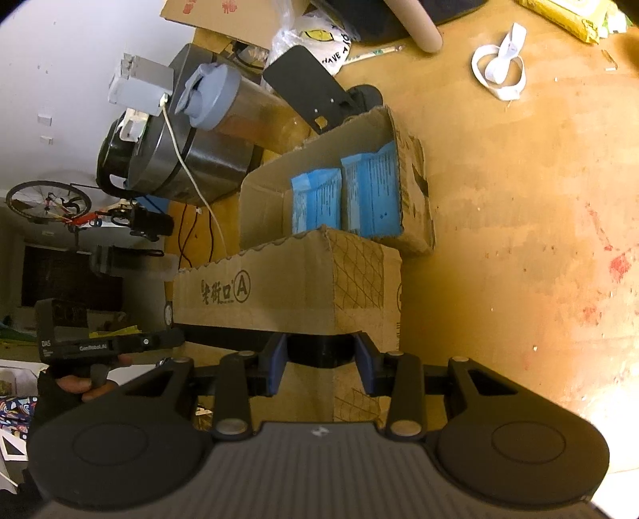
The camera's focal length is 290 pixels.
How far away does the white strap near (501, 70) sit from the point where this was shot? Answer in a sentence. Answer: It's about 21.0 cm away.
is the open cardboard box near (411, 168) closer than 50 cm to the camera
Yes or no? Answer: Yes
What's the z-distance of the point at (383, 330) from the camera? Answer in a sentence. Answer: It's about 15.9 cm away.
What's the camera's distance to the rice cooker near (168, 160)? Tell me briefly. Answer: Depth: 36.5 cm.
